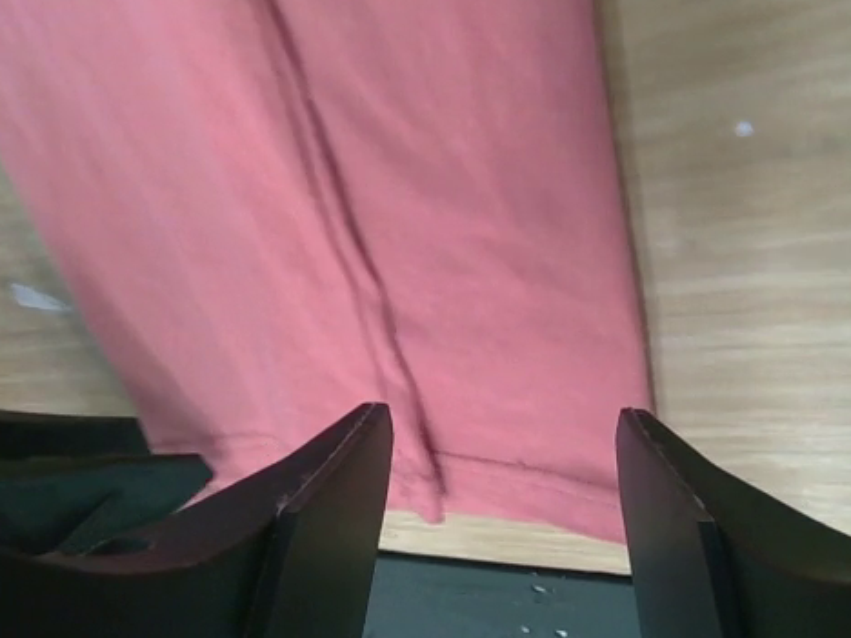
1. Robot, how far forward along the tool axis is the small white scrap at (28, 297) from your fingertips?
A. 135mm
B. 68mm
A
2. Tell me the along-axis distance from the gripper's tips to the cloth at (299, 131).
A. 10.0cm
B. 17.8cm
A
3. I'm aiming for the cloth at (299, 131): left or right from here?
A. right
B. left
B
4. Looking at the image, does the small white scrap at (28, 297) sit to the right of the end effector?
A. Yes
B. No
B
